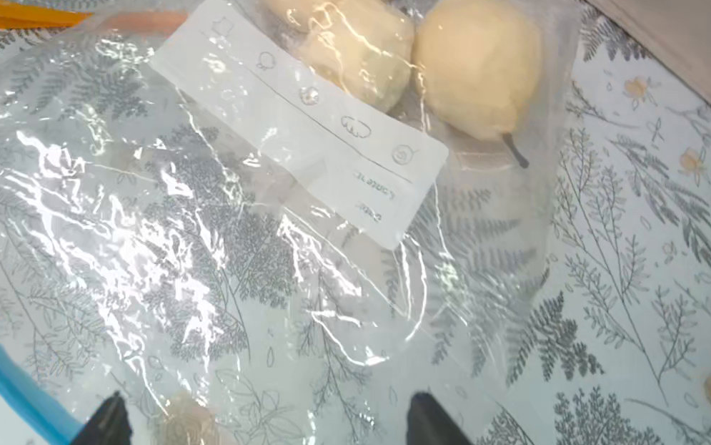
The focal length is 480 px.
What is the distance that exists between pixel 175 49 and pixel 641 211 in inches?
12.31

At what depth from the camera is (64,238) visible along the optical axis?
0.240m

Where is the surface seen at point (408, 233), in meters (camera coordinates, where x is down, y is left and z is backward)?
(0.004, -0.028, -0.294)

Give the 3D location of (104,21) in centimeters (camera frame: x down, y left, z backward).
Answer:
(-12.9, 17.3, -29.2)

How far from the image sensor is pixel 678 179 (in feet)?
1.174

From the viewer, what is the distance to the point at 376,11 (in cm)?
27.3

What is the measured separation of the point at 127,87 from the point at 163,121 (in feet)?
0.115

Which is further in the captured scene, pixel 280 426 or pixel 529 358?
pixel 529 358

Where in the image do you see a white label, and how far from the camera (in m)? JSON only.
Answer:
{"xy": [296, 119], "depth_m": 0.299}

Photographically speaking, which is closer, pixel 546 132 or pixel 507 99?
pixel 507 99

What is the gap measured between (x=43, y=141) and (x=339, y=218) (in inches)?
7.17

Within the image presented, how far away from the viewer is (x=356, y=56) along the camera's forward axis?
0.273 meters

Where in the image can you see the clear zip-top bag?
(162, 236)

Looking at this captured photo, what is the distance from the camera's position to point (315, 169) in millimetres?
292

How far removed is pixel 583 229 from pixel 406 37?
0.499 ft

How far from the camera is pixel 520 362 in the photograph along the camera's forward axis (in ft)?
0.932

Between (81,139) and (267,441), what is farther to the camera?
(81,139)

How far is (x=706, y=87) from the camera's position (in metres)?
0.392

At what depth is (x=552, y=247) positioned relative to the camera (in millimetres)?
315
